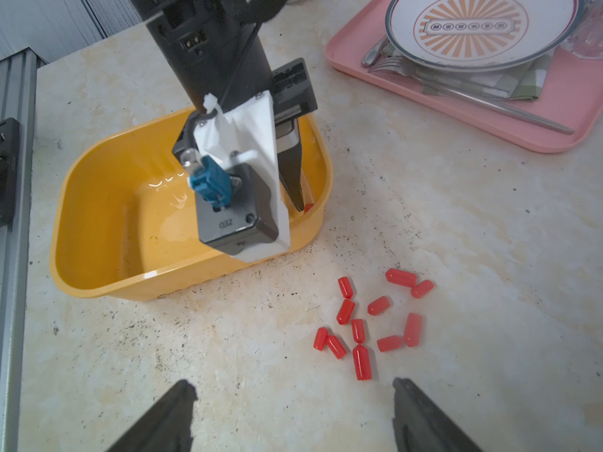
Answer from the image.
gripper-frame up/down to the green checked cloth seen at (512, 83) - 10.5 centimetres up
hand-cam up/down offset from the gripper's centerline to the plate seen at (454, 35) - 15.6 centimetres up
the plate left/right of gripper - right
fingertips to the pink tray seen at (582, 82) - 30.5 centimetres to the right, 10.6 centimetres up and 25.2 centimetres forward
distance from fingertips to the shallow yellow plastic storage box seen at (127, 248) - 26.2 centimetres
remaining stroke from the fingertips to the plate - 31.3 centimetres
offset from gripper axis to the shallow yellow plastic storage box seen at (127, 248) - 18.6 centimetres to the left and 4.6 centimetres down
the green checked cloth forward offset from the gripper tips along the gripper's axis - 24.6 centimetres
